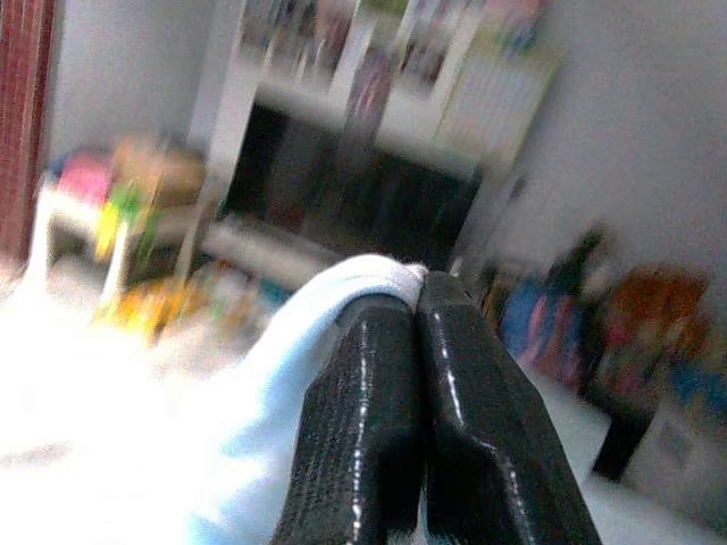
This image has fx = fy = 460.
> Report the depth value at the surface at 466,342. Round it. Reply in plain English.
The estimated depth of the surface at 466,342 from the camera is 7 centimetres.
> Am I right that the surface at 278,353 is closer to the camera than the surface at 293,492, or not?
no
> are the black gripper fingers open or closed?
They look closed, or very nearly so.
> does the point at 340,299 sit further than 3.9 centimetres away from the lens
yes
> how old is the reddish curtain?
can't tell from a photo
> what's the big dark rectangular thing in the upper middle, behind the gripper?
looks like a TV
